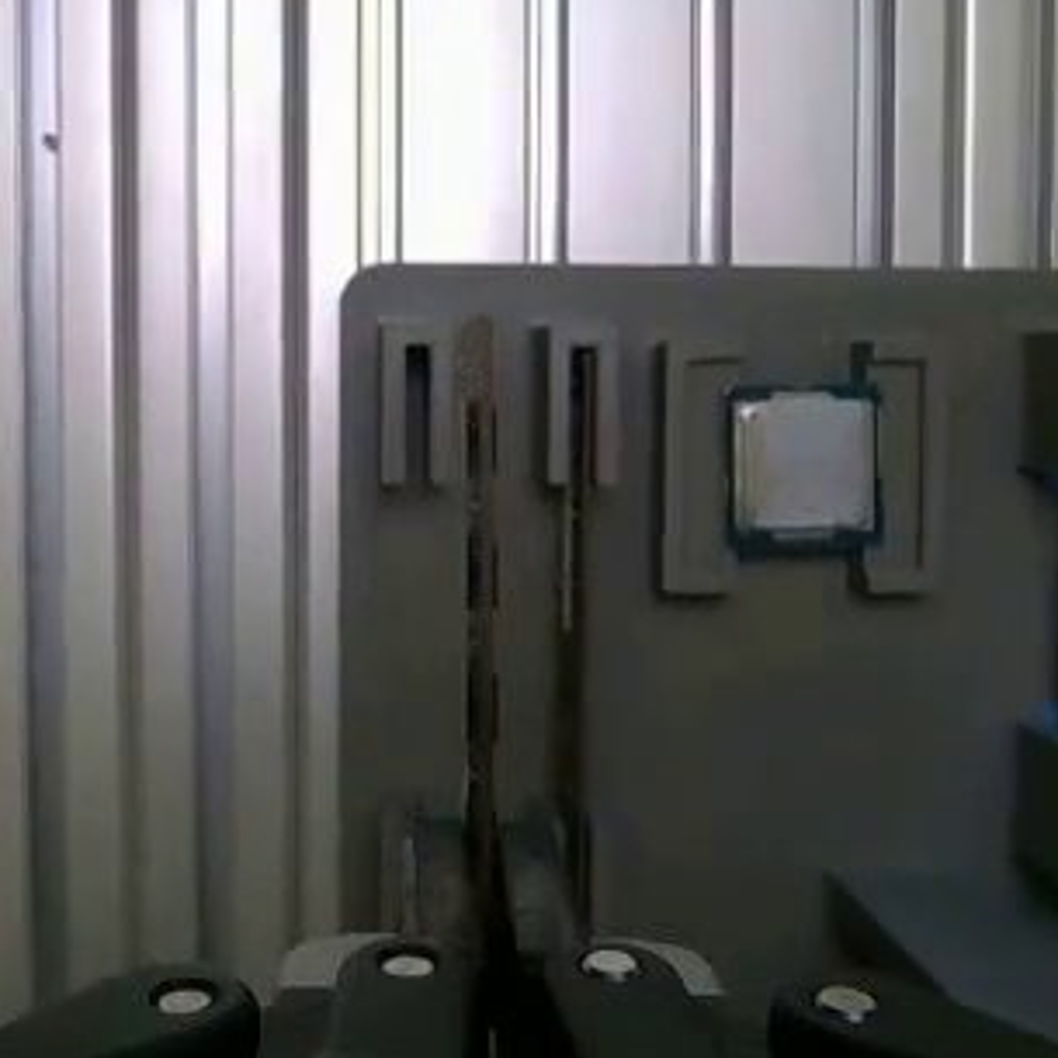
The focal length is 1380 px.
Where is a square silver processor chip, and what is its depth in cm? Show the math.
Pixel: (806, 442)
Endpoints: (801, 391), (807, 547)
Apparent size = √((807 − 801)² + (547 − 391)²) = 156 px
Real size ≈ 3.5 cm
Depth = focal length × real size / apparent size = 1380 × 3.5 / 156 = 31.0 cm
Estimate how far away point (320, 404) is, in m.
0.320
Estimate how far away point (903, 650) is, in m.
0.319
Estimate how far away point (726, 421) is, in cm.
30.6
